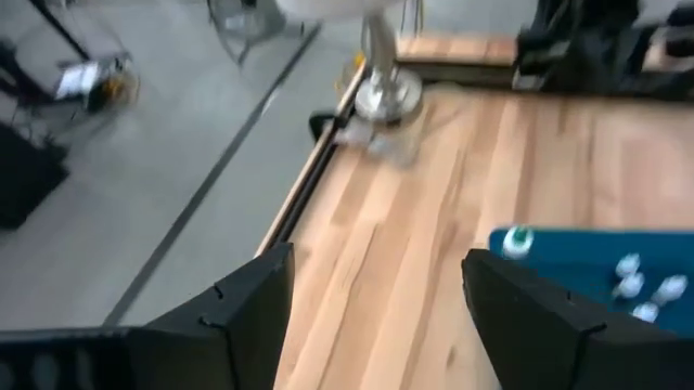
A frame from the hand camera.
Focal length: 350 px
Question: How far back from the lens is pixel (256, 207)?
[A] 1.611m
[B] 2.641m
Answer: [A] 1.611m

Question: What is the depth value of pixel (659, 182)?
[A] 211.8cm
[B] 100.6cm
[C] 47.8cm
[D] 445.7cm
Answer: [C] 47.8cm

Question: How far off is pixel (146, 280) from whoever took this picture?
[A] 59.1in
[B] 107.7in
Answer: [A] 59.1in

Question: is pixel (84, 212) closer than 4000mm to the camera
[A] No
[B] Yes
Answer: [B] Yes

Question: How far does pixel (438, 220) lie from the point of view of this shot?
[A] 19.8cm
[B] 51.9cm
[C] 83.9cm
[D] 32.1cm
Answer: [B] 51.9cm

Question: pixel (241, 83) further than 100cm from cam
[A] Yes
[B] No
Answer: [A] Yes

